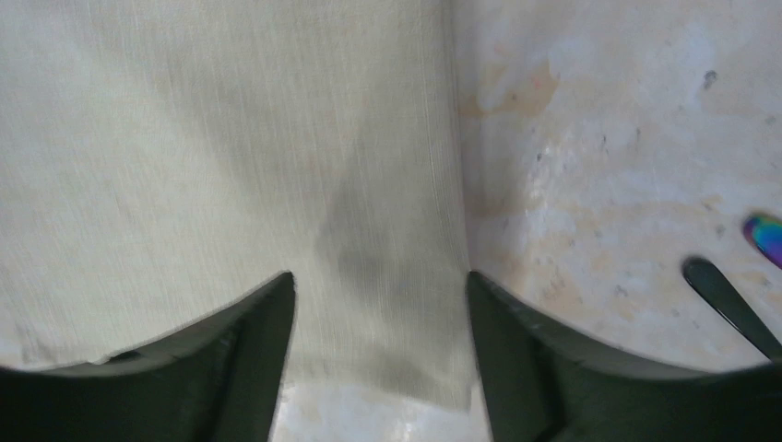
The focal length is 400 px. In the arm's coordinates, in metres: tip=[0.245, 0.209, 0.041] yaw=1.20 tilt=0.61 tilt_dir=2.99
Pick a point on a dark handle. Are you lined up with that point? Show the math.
Dark handle: at (729, 296)
Where the gripper would land if lowered straight down: (390, 253)
Error right in the picture ≈ 0.138 m
Error up in the picture ≈ -0.010 m
Picture right, in the arm's axes = (cos(yaw), sin(yaw)) = (cos(1.20), sin(1.20)) = (0.362, 0.932)
Picture up, in the arm's axes = (-sin(yaw), cos(yaw)) = (-0.932, 0.362)
Move = error right * picture right + error up * picture up = 0.138 * (0.362, 0.932) + (-0.010) * (-0.932, 0.362) = (0.059, 0.125) m
New position = tip + move = (0.245, 0.209) + (0.059, 0.125) = (0.304, 0.334) m
Distance to move = sqrt(0.059^2 + 0.125^2) = 0.138 m
Lined up (within 0.02 m)? 0.138 >= 0.02, so no
